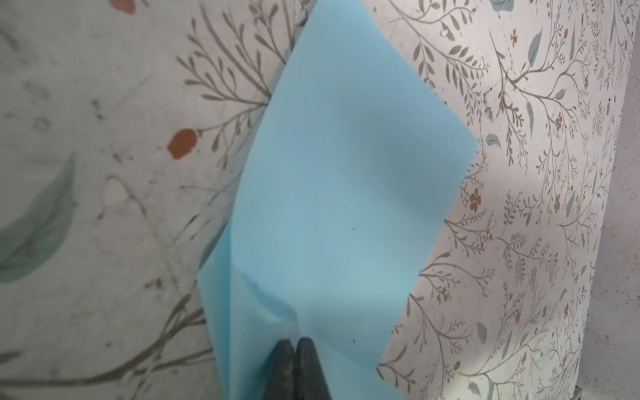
A straight line from the surface at <203, 344> to the surface at <343, 71> would be 0.09 m long.
Measured from the camera, the surface at <343, 71> is 0.10 m away.
When the surface at <624, 84> and the surface at <203, 344> are compared by distance to the camera, the closer is the surface at <203, 344>.
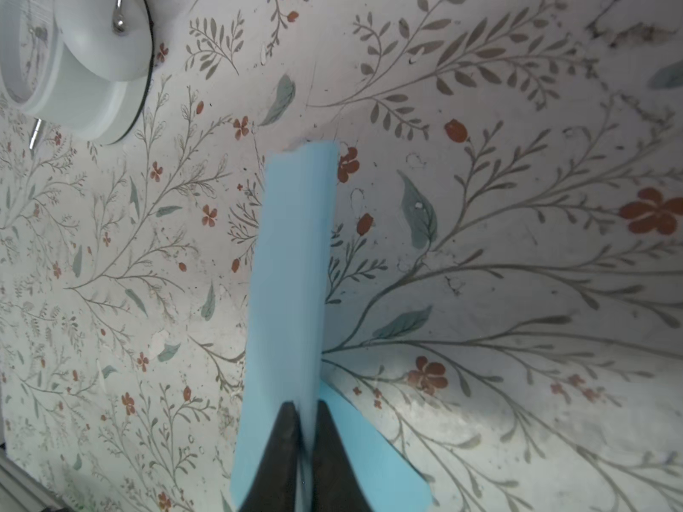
A straight line from the surface at <498, 485> to the surface at <68, 142> would be 0.39 m long.
Measured from the camera, the surface at <498, 485> is 0.12 m away.
When the surface at <492, 146> and the surface at <387, 445> are compared by distance to the camera, the closer is the surface at <492, 146>.
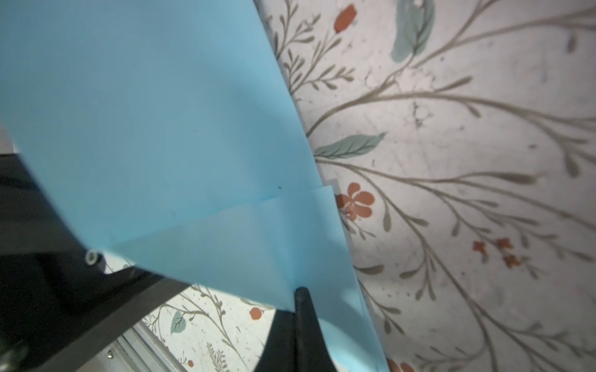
A straight line from the surface at <516, 218> to the surface at <70, 358> would be 0.14 m long.
Measured from the camera, the surface at <516, 218> is 0.06 m away.
When the surface at <134, 353> and the surface at <70, 358> are compared by distance to the camera, the closer is the surface at <70, 358>.
